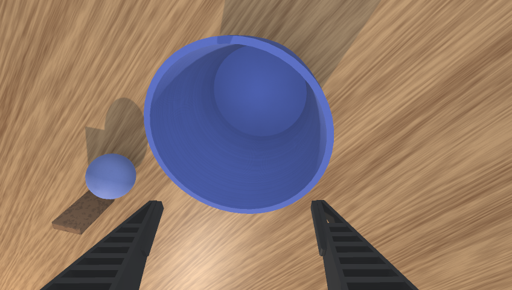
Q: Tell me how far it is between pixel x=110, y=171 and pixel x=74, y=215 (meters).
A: about 0.07 m
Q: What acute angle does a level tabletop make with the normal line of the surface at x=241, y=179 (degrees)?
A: about 7°
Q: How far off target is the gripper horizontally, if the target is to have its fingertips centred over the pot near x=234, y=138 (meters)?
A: about 0.02 m
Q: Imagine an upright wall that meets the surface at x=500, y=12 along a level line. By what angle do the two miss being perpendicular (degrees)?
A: about 0°
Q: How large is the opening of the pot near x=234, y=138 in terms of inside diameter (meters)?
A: about 0.10 m
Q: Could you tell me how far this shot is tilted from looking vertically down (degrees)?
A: about 29°
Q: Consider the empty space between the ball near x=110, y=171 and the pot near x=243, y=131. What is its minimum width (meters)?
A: about 0.09 m
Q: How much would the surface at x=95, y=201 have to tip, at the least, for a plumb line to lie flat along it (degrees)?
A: about 0°
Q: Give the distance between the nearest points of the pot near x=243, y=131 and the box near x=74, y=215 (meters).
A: about 0.15 m
